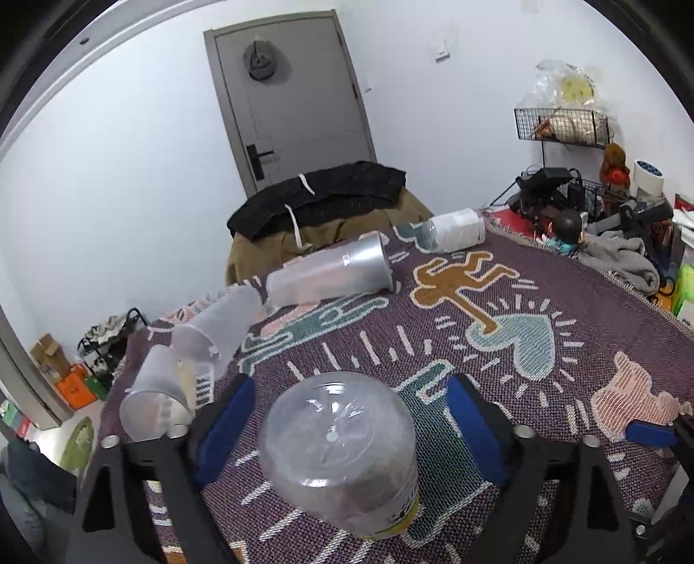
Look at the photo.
Q1. Is the distance from the camera to the white-labelled bottle at pixel (451, 230) smaller than the distance from the camera to pixel (378, 254)?
A1. no

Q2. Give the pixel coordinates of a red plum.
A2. This photo doesn't show any red plum.

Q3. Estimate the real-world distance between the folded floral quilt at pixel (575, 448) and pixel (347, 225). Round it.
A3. This photo doesn't show any folded floral quilt.

Q4. Work out how far the patterned cloth at pixel (499, 391) is from the camera's viewpoint. Round it.
A4. 21 cm

Q5. Please determine how far apart pixel (161, 134) and pixel (261, 112) are. Round it.
A5. 63 cm

